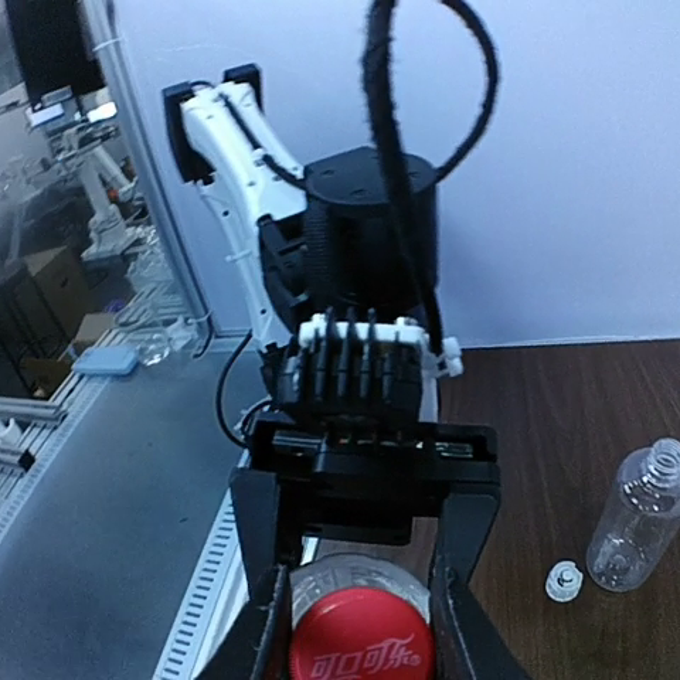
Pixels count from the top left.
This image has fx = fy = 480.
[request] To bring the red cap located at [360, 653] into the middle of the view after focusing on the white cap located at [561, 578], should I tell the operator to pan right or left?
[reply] left
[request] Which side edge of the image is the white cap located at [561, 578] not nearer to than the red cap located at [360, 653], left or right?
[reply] left
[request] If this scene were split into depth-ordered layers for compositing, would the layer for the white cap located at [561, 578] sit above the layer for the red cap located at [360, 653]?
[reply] no
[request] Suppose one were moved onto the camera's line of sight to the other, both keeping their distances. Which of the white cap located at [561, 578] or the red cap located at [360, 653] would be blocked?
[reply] the white cap
